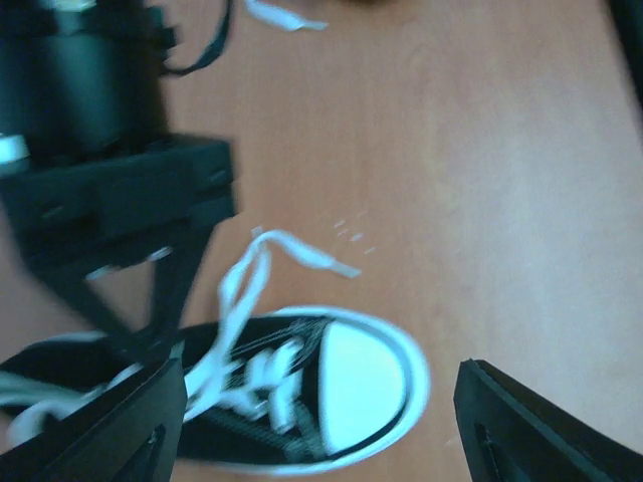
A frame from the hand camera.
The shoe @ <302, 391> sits 12.4 cm from the gripper's fingertips.
